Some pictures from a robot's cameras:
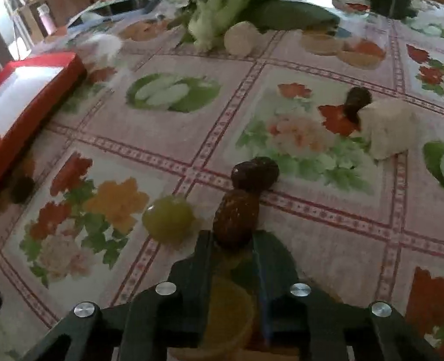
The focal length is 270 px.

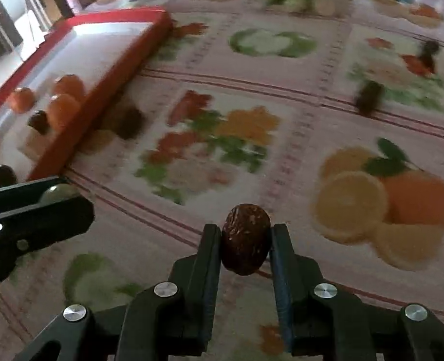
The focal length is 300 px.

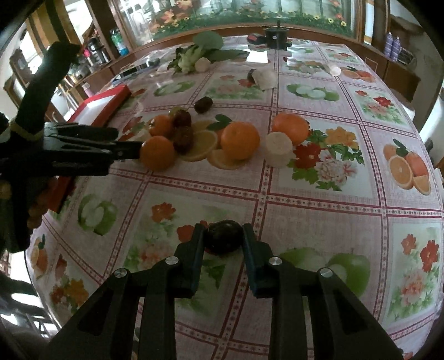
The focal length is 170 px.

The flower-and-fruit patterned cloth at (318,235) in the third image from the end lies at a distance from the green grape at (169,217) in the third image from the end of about 0.075 metres.
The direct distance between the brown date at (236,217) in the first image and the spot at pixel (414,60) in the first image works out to 0.239 metres.
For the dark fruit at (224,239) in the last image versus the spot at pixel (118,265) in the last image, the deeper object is the spot at pixel (118,265) in the last image.
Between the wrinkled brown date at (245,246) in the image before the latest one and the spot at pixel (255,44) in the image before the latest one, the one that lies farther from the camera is the spot at pixel (255,44) in the image before the latest one.
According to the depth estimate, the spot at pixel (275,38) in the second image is 0.253 metres from the camera.
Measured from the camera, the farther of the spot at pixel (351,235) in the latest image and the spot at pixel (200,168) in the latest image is the spot at pixel (200,168) in the latest image.
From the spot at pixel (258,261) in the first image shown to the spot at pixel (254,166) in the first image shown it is 0.055 metres.
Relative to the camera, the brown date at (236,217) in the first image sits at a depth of 0.122 metres.
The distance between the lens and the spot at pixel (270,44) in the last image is 0.328 metres.
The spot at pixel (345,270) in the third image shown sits 0.092 metres from the camera.
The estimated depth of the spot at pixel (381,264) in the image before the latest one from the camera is 0.135 metres.
